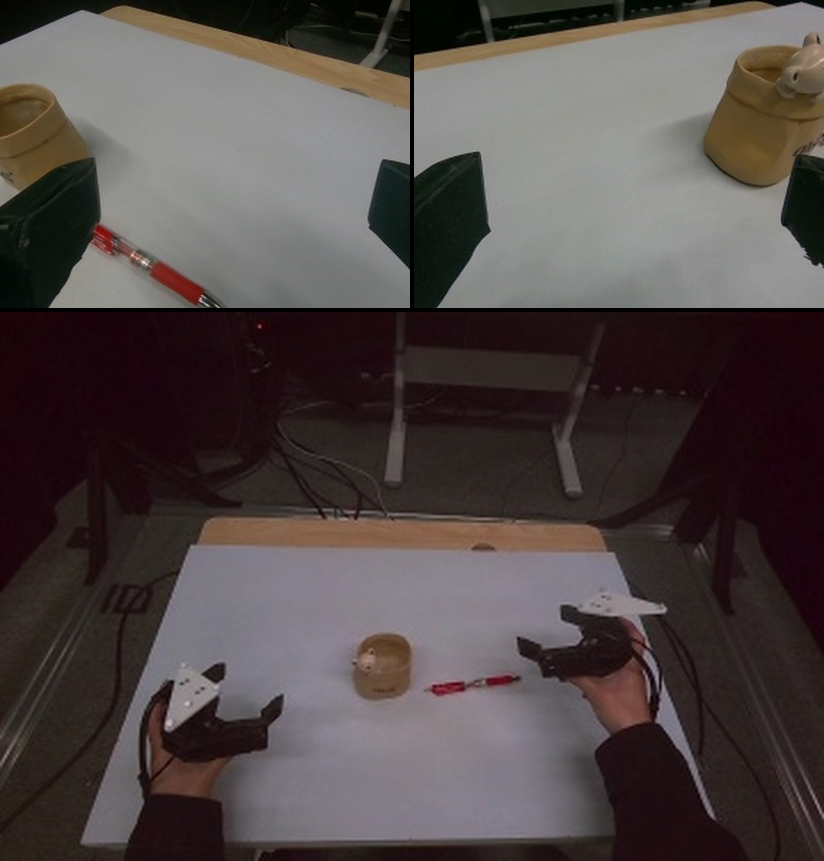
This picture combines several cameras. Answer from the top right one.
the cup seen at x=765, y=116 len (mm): 104
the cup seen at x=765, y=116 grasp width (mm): 72
